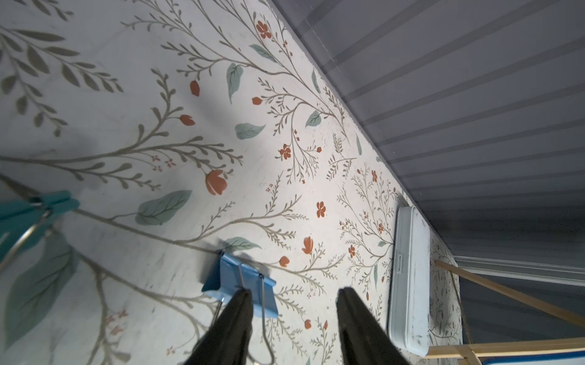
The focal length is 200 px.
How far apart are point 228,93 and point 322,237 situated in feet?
0.51

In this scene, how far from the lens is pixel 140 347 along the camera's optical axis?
105 millimetres

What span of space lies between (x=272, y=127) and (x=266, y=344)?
0.541ft

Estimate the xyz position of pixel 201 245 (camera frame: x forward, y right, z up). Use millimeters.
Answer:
(132, -58, -38)

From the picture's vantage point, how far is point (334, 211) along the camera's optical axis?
0.773 feet

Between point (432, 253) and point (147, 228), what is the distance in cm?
56.9

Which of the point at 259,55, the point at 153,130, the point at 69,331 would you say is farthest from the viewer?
the point at 259,55

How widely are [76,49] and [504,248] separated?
884mm

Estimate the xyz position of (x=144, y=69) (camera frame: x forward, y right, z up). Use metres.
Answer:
(0.122, -0.088, 0.063)

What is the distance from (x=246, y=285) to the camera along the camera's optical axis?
0.14 m

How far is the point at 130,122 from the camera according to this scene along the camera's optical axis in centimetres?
11.4

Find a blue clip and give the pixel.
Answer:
[241, 284]

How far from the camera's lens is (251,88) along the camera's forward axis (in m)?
0.18

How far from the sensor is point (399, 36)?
0.23m

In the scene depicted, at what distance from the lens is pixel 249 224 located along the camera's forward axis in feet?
0.52

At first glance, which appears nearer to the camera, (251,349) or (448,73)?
(251,349)

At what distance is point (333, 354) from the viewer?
206 mm

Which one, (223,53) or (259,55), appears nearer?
(223,53)
